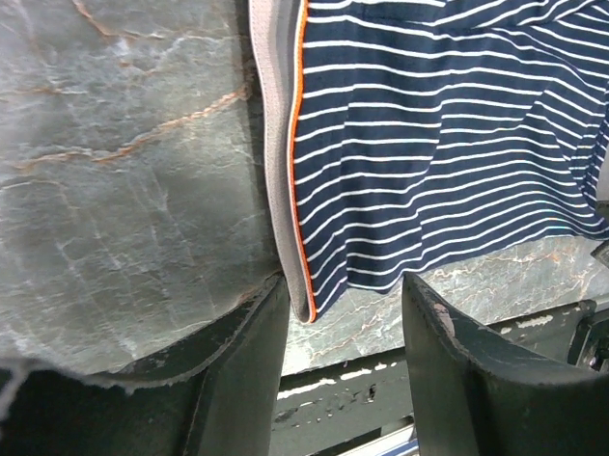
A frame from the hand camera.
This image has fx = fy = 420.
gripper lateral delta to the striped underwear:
4.8 cm right
